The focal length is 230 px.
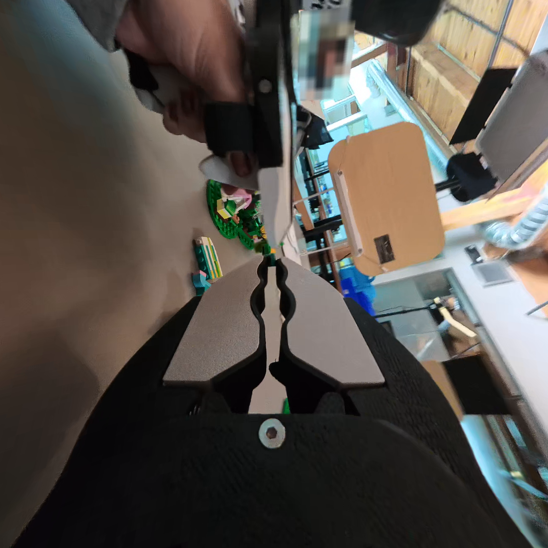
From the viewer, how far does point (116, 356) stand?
12.2 centimetres

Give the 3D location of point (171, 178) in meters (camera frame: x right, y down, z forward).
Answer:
(-0.092, -0.085, 0.206)

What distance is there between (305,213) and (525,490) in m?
4.239

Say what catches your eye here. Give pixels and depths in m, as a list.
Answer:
- small teal-and-white build (207,258): 0.212 m

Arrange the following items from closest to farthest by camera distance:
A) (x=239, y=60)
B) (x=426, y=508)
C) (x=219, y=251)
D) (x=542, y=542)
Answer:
(x=426, y=508) → (x=239, y=60) → (x=219, y=251) → (x=542, y=542)

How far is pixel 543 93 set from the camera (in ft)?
1.709

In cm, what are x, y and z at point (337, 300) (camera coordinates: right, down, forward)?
(2.6, 1.1, 9.3)

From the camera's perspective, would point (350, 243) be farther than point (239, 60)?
Yes

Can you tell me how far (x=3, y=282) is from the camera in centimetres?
8.9

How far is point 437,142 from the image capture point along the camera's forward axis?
3871mm

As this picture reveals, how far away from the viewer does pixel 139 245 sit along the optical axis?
0.505 ft

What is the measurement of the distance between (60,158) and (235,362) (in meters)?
0.142

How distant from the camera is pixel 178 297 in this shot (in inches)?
6.93

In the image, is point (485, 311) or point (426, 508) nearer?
point (426, 508)

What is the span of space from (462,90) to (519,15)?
36.09 inches

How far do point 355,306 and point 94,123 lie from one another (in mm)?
188

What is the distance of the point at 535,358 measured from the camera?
2844 millimetres

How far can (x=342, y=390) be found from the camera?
0.205ft
